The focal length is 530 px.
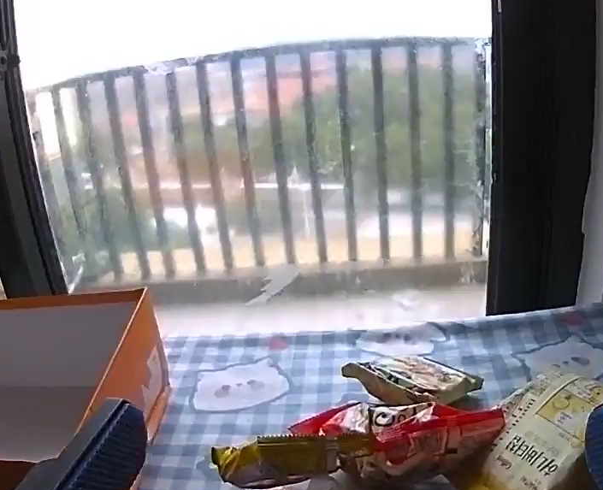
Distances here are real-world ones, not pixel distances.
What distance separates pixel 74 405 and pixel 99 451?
1.536 feet

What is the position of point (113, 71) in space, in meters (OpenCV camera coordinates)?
(-0.278, -0.249, 0.704)

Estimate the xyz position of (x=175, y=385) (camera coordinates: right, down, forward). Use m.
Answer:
(-0.133, 0.144, 0.527)

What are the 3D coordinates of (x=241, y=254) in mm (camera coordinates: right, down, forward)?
(-92, 14, 806)

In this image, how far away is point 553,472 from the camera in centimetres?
26.2

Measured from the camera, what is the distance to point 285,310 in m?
0.815

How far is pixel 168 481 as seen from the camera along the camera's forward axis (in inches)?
15.78

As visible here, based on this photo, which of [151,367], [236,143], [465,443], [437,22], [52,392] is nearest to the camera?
[465,443]

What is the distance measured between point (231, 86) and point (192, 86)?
0.057m

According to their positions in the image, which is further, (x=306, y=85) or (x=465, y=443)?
(x=306, y=85)

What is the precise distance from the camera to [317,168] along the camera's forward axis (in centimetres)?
74.5

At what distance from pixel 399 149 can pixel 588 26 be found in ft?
1.025

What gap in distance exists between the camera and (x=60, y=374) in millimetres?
520

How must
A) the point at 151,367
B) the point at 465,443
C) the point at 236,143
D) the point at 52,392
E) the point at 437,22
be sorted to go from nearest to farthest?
the point at 465,443 < the point at 151,367 < the point at 52,392 < the point at 437,22 < the point at 236,143

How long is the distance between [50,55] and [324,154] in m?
0.446

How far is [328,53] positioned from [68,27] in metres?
0.386

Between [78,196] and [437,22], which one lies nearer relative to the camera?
[437,22]

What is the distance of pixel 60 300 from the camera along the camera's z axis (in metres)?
0.487

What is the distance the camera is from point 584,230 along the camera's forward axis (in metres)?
0.645

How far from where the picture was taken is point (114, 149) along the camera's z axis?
2.464 ft

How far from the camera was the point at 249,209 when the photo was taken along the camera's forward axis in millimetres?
777

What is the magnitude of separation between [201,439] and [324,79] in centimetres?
48.2

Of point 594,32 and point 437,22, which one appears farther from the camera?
point 437,22
